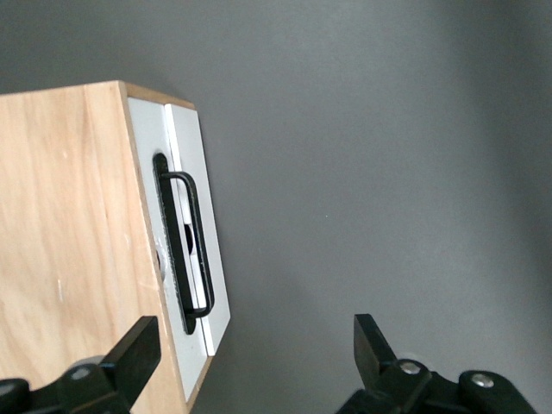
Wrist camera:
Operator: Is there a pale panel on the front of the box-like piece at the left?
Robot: Yes, its front has white panels.
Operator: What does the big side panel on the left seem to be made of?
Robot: Light-coloured wood or plywood
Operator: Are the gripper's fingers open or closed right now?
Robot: The gripper is open, with its two fingers spread well apart.
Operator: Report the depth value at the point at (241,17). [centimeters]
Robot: 45.9 centimeters
